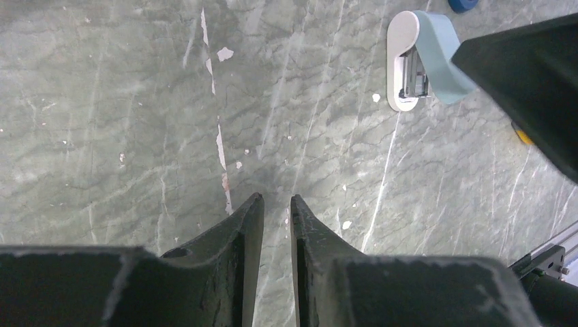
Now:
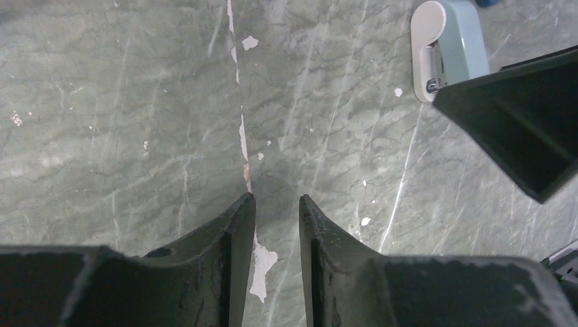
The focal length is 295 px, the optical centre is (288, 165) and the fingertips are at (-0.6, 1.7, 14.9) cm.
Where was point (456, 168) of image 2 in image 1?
[436, 169]
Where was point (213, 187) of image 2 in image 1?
[191, 197]
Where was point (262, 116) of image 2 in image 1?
[239, 126]
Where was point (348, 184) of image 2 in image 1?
[328, 189]
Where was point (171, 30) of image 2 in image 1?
[144, 44]
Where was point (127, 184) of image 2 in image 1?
[104, 196]
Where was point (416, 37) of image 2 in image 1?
[391, 45]
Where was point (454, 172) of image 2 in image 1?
[434, 174]
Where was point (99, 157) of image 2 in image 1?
[75, 171]
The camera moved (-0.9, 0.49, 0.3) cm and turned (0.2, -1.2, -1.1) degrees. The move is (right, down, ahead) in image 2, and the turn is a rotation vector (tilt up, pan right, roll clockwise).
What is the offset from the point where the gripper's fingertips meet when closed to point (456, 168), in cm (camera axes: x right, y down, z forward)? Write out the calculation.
In image 1: (436, 169)
Lens distortion: small
With the camera's turn undone = (436, 169) rotated by (-0.2, 1.2, 1.1) degrees = (444, 173)
Parallax in x = 444 - 456 = -12 px
Pixels from centre = 444 - 288 = 156 px
Depth = (focal length × move right - pixels from centre × move ahead) / parallax = (295 × (-0.9) - 156 × 0.3) / (-12) = (-265.5 - 46.8) / (-12) = -312.3 / (-12) = 26.0 cm
Right of the camera ≈ 14.9 cm
Down from the camera ≈ 0.2 cm
From the fingertips = (right, down, depth) - fingertips = (14.9, 0.2, 26.0) - (-0.6, 1.7, 14.9) = (15.5, -1.5, 11.1) cm
Between the fingers? no
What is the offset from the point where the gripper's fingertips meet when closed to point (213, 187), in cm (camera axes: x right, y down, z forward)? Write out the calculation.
In image 1: (191, 197)
Lens distortion: small
With the camera's turn undone = (191, 197) rotated by (-0.2, 1.2, 1.1) degrees = (197, 196)
Parallax in x = 197 - 213 = -16 px
Pixels from centre = 197 - 288 = -91 px
Depth = (focal length × move right - pixels from centre × move ahead) / parallax = (295 × (-0.9) - (-91) × 0.3) / (-16) = (-265.5 - (-27.3)) / (-16) = -238.2 / (-16) = 14.9 cm
Right of the camera = (x - centre x) × depth / focal length = (213 - 288) × 14.9 / 295 = -3.8 cm
Down from the camera = (y - centre y) × depth / focal length = (187 - 165) × 14.9 / 295 = 1.1 cm
From the fingertips = (right, down, depth) - fingertips = (-3.8, 1.1, 14.9) - (-0.6, 1.7, 14.9) = (-3.2, -0.6, 0.0) cm
Between the fingers? maybe
